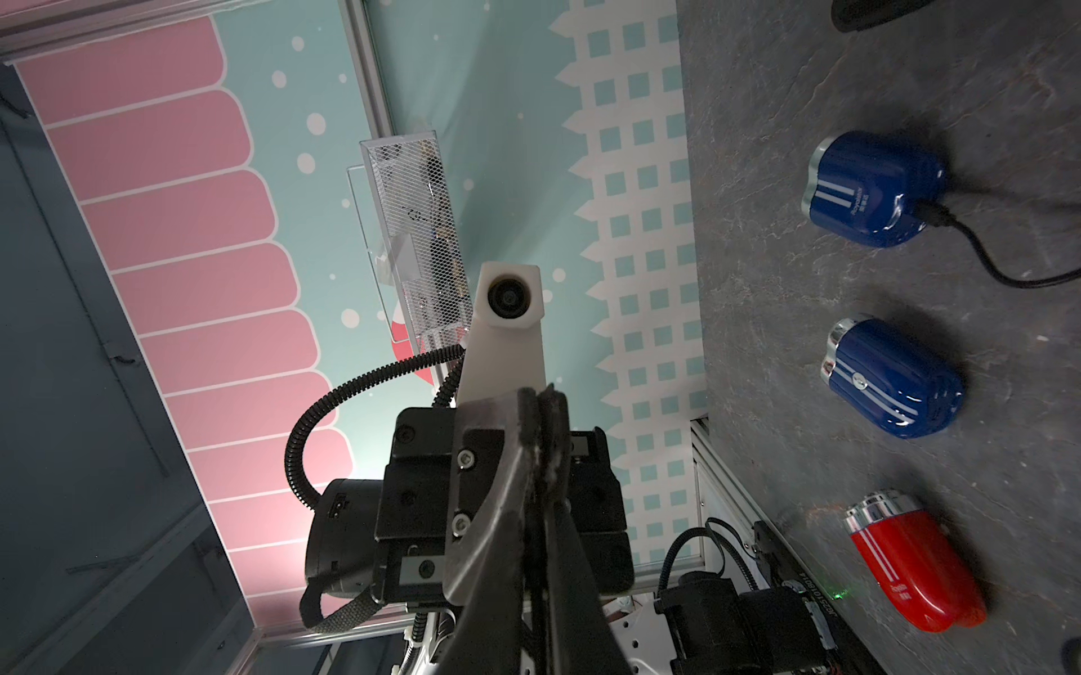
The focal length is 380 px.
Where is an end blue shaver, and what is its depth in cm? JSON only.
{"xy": [906, 390], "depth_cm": 21.6}
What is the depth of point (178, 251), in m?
0.623
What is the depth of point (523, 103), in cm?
56.5
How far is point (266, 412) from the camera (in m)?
0.693
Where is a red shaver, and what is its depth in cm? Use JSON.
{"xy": [921, 572], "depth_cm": 22.8}
